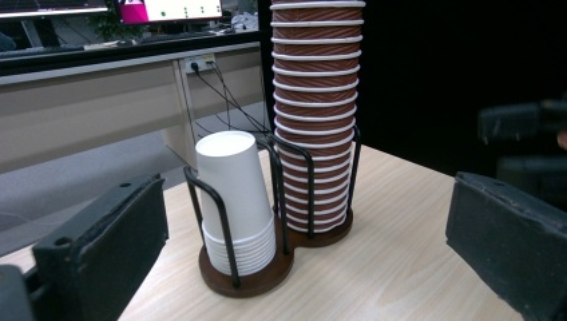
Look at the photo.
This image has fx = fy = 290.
> What's the depth to pixel (254, 55)? Roughly is fine. Tell me briefly.
I'd estimate 1.7 meters.
> Can you tell me which is farther away, pixel (466, 294) or pixel (145, 150)? Tell me briefly.
Pixel (145, 150) is more distant.
> nearer the camera? pixel (236, 122) or pixel (103, 102)
Tell me briefly.
Pixel (103, 102) is closer.
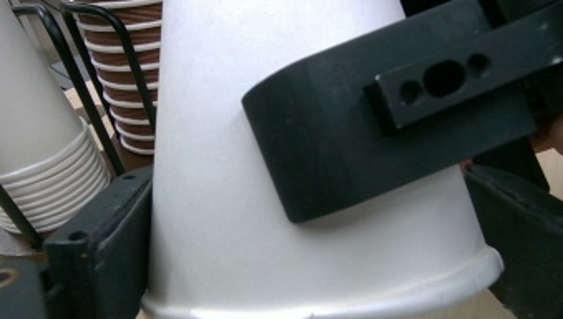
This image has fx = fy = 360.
> What's the depth to pixel (497, 163)? Roughly is fine. Tell me briefly.
I'd estimate 0.1 meters.
> Can you tell me which is farther away, pixel (196, 201) or pixel (62, 105)? Tell me briefly.
Pixel (62, 105) is more distant.
> nearer the camera? pixel (52, 57) or pixel (234, 190)
Tell me briefly.
Pixel (234, 190) is closer.
